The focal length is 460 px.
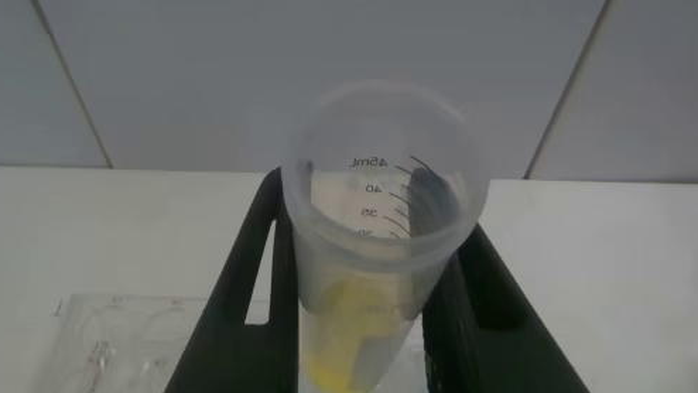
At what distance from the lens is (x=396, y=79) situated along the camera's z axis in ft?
1.203

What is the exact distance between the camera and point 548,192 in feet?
1.436

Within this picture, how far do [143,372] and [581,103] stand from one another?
391 millimetres

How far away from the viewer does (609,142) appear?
1.363 feet

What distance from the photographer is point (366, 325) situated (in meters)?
0.100

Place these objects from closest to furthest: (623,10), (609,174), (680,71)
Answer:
(623,10) → (680,71) → (609,174)

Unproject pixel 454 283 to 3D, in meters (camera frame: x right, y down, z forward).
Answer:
(0.020, 0.017, 0.089)

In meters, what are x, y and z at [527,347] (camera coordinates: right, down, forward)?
(0.029, 0.024, 0.075)

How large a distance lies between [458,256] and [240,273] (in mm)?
44

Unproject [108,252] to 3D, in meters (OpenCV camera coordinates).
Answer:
(-0.206, 0.048, 0.376)

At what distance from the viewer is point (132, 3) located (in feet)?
1.034

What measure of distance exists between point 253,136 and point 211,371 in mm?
352

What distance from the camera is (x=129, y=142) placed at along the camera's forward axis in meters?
0.405

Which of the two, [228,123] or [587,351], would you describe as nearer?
[587,351]

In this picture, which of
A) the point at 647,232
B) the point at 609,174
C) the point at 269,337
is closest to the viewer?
the point at 269,337

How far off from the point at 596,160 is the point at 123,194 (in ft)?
1.437

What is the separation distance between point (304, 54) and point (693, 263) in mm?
355

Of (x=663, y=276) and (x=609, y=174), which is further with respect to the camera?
(x=609, y=174)

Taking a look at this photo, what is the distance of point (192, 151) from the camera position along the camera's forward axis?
1.363 ft

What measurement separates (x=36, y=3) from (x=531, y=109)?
15.27 inches

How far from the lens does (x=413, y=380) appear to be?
29.0 cm

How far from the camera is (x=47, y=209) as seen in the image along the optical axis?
40.5cm

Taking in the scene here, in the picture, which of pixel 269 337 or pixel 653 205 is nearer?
pixel 269 337
